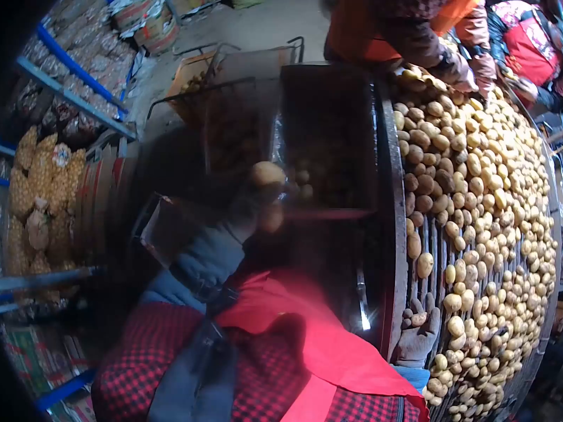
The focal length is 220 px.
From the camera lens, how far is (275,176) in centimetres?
35.6

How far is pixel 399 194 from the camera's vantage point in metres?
0.410

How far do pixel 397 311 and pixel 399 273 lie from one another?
0.084 m

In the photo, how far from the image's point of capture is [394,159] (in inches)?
16.70

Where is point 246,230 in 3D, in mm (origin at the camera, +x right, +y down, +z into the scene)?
(-61, 33, 370)

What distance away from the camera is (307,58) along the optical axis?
1.527 metres

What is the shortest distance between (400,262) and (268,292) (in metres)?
0.277

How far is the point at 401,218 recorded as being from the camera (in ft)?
1.313

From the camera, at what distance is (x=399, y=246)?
1.285ft

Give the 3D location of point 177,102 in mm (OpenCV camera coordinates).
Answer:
(-425, -428, 713)

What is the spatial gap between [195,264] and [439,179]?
0.557 m

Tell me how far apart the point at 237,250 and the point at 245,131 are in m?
0.508

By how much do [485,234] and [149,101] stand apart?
7.110 ft

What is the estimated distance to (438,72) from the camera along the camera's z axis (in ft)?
1.178

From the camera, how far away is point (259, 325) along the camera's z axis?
286 millimetres

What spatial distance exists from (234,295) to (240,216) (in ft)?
0.472

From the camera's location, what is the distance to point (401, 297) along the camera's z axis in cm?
37.6

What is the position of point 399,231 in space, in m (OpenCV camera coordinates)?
(0.240, 0.042, 0.396)
